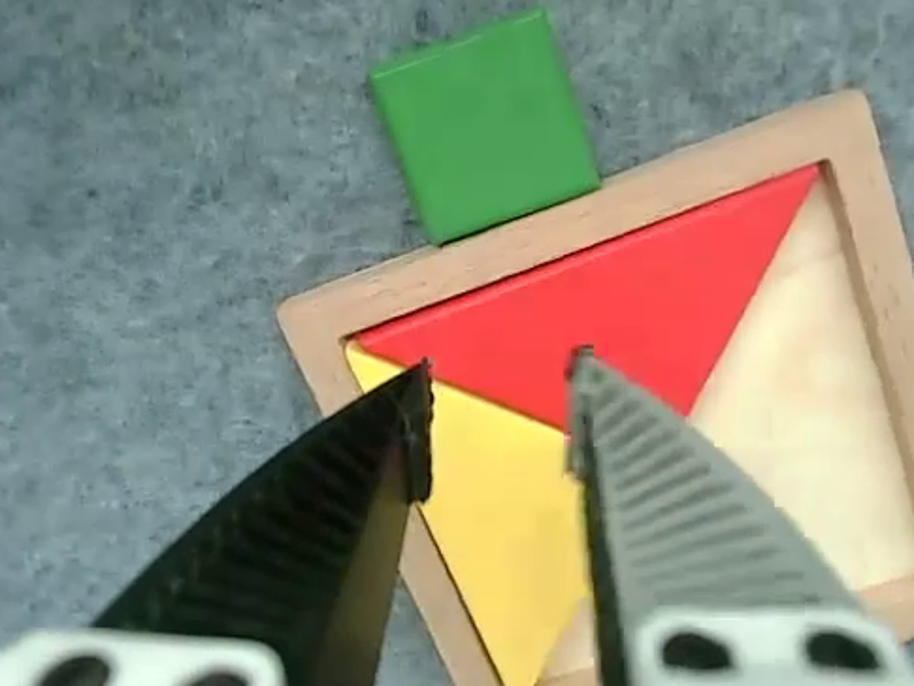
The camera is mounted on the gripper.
Range to the yellow triangle seen at <504, 506>?
A) 0.603 meters B) 0.186 meters C) 0.275 meters D) 0.407 meters
-> B) 0.186 meters
Tell me how wide the green square is.
A) 0.019 meters B) 0.036 meters C) 0.067 meters
-> B) 0.036 meters
How far is the red triangle seen at <654, 294> from me, looking through this camera?
A) 0.113 meters B) 0.170 meters C) 0.076 meters
-> B) 0.170 meters
How far is the yellow triangle seen at <504, 506> located from the green square seen at <479, 106>?
A) 0.019 meters B) 0.086 meters C) 0.040 meters D) 0.184 meters
-> B) 0.086 meters
